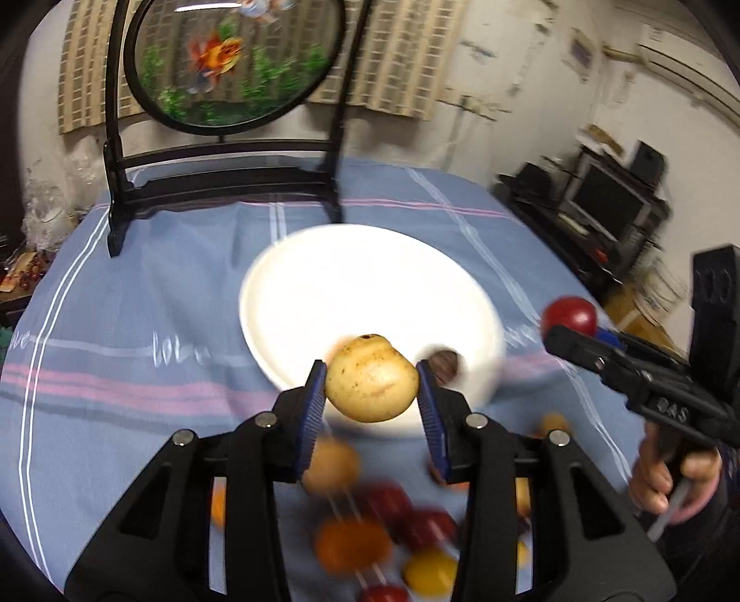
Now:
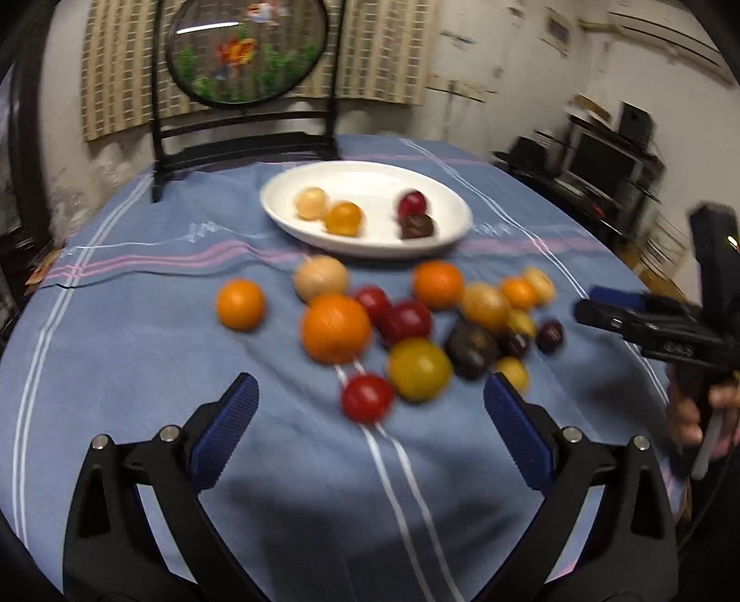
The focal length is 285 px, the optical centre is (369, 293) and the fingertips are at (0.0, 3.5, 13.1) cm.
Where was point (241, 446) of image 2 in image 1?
out of view
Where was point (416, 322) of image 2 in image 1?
[440, 537]
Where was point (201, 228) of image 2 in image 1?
[165, 347]
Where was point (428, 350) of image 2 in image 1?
[446, 563]
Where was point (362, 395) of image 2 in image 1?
out of view
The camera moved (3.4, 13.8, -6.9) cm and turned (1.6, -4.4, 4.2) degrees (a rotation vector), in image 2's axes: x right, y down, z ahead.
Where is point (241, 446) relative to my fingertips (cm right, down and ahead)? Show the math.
Match in image 1: out of view, so can't triangulate
Depth by eye ≈ 13.3 cm
Right of the camera ≈ -7.3 cm
Down from the camera ≈ 8.7 cm
From the fingertips = (right, down, depth) - fingertips = (-7.3, 8.7, 13.3) - (0.0, 3.5, 13.1) = (-7.3, 5.2, 0.2) cm
Between the fingers? no
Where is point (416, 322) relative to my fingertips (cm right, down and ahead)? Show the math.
Match in image 1: (440, 537)
Lens distortion: too large to triangulate
Depth by eye ≈ 18.6 cm
Right of the camera = (x - centre x) × depth / focal length = (416 - 369) × 18.6 / 285 = 3.1 cm
Down from the camera = (y - centre y) × depth / focal length = (322 - 293) × 18.6 / 285 = 1.9 cm
From the fingertips = (right, down, depth) - fingertips = (3.1, 1.9, 18.6) - (0.0, 3.5, 13.1) = (3.1, -1.6, 5.5) cm
Between the fingers? no
